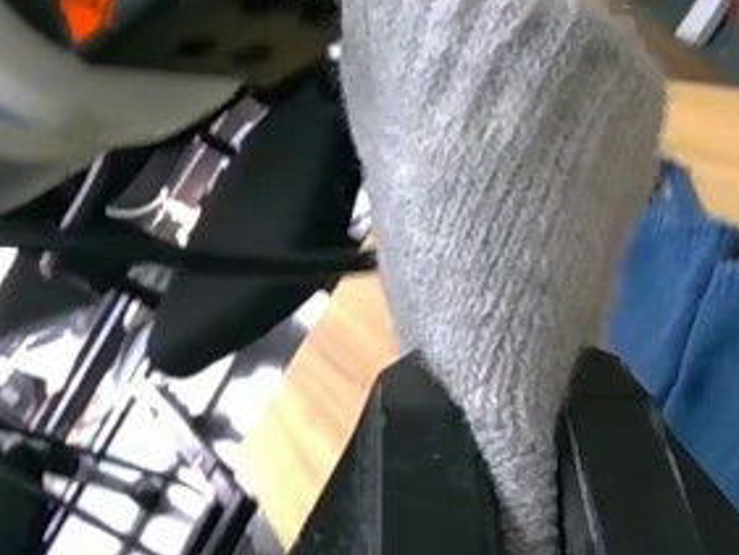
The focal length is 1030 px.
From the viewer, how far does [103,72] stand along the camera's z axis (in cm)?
15.7

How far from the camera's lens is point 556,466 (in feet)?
0.246

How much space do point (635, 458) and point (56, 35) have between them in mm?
114

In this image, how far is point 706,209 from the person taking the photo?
0.427 meters

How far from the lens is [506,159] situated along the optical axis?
0.263ft

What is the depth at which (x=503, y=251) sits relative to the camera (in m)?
0.080

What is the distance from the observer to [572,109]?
81mm

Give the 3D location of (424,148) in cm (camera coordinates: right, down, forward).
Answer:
(0.5, -1.0, 8.2)

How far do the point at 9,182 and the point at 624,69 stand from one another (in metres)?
0.139

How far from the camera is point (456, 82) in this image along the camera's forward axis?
0.266 feet

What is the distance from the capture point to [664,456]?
0.072 meters

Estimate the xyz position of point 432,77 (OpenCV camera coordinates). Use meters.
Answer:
(0.005, -0.016, 0.082)

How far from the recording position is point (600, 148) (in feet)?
0.272

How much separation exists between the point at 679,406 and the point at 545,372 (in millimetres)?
323

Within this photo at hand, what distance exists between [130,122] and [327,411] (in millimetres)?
494

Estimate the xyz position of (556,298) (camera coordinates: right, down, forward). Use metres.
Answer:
(0.015, 0.002, 0.081)
